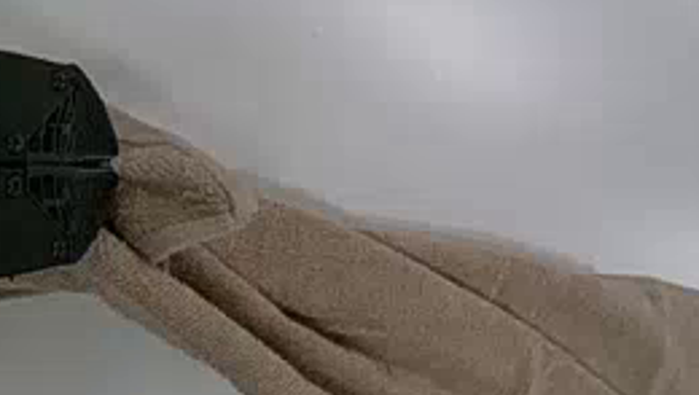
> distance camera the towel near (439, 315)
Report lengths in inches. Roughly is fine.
Around 13in.
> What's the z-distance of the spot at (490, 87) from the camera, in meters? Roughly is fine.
It's about 0.39m away.
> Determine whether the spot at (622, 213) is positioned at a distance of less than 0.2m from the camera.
no
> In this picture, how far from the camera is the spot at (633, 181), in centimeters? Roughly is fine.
Around 48cm.
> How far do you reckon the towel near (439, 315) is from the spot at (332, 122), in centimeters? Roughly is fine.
approx 13cm
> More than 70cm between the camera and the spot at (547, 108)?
no
